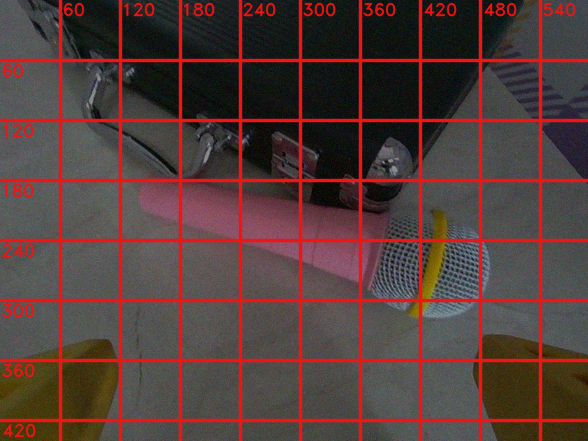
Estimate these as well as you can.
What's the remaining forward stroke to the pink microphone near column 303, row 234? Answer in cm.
8.4 cm
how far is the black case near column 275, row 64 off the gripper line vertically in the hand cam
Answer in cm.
Up by 6.3 cm
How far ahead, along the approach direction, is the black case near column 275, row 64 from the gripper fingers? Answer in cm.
13.4 cm
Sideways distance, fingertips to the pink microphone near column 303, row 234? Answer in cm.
Right by 0.5 cm
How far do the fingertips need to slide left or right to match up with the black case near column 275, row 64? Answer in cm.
Left by 1.0 cm
